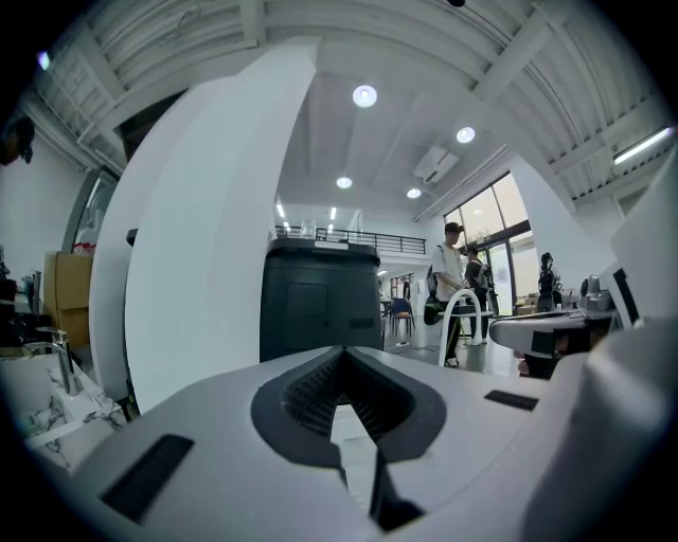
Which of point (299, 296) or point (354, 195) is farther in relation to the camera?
point (354, 195)

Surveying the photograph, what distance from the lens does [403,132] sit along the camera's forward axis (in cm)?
369.3

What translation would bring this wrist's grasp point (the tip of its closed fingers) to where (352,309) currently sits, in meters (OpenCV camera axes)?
(0.037, 0.110, 0.521)

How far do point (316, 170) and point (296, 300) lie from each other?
6.01 metres

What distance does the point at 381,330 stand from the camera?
70.2cm

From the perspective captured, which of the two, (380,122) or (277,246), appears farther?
(380,122)

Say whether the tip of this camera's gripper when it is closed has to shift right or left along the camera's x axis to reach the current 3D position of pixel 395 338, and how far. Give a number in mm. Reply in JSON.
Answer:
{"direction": "right", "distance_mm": 1079}

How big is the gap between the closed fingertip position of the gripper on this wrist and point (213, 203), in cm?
27.1

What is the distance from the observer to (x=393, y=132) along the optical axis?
12.363 feet

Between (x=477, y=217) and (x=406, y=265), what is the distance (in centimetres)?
335.6

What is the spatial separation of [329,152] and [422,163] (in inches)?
122.25

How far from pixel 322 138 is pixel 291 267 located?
5370 mm

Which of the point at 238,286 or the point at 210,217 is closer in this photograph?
the point at 210,217

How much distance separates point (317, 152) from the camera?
4601 millimetres

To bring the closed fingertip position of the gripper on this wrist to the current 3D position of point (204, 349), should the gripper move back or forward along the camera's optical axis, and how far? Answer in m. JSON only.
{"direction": "forward", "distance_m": 0.060}

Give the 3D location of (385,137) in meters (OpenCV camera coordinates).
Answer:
(1.330, -4.001, 3.941)

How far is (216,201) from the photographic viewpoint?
0.657 ft

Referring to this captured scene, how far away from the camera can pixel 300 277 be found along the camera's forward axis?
608 millimetres

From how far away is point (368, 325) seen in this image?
2.109 ft

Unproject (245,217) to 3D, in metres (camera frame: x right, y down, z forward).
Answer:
(-0.195, -0.105, 0.289)

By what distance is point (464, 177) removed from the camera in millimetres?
4153

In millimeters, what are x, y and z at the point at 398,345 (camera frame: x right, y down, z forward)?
(948, 1261, 2398)

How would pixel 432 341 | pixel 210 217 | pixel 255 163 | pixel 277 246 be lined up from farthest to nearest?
pixel 432 341 > pixel 277 246 > pixel 255 163 > pixel 210 217

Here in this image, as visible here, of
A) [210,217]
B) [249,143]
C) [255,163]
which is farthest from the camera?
[255,163]

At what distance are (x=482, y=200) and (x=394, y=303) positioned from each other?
508.7 centimetres

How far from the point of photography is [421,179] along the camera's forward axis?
5.25 m

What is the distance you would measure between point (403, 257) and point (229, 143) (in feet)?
22.63
